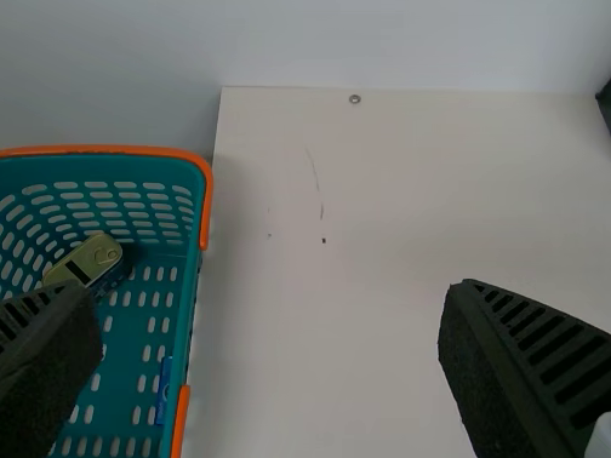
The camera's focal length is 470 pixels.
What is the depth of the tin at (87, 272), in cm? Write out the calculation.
Physical span ≈ 6.9 cm
Edge pixels: (70, 252), (105, 293)
Apparent span = √((105 - 70)² + (293 - 252)²) = 54 px
Distance = focal length · physical span / apparent span = 470 · 6.9 / 54 = 60.1 cm
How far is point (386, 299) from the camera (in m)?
0.478
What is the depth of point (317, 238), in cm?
51.1
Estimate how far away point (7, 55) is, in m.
0.573
